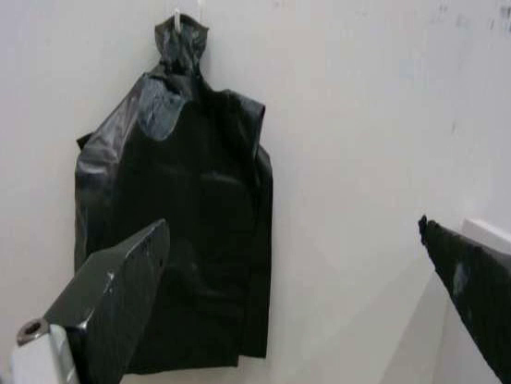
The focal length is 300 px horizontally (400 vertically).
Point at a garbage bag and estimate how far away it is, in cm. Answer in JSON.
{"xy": [176, 156], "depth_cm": 45.0}
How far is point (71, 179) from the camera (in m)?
0.486
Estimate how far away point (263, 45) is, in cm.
46.2
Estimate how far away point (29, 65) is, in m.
0.456
